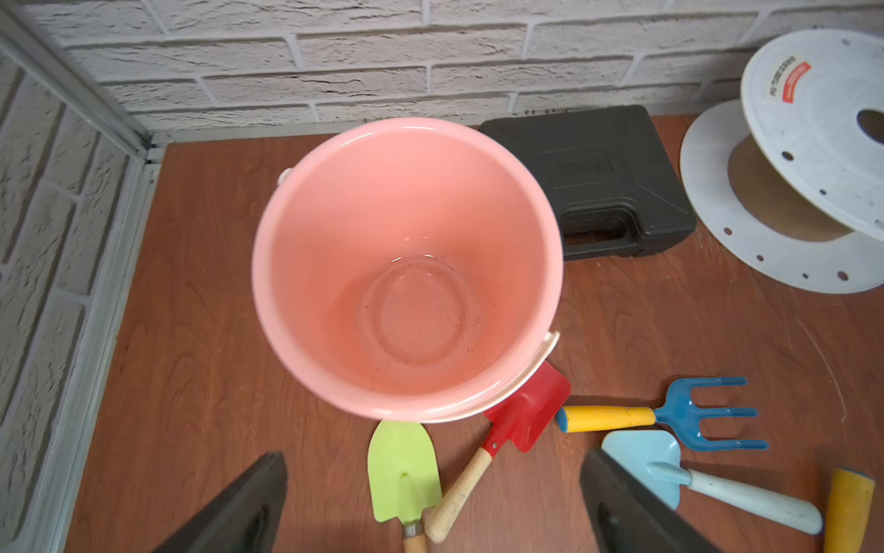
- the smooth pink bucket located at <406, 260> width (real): 0.218m
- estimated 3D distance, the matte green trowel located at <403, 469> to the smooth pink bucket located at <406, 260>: 0.229m
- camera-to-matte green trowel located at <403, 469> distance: 0.339m
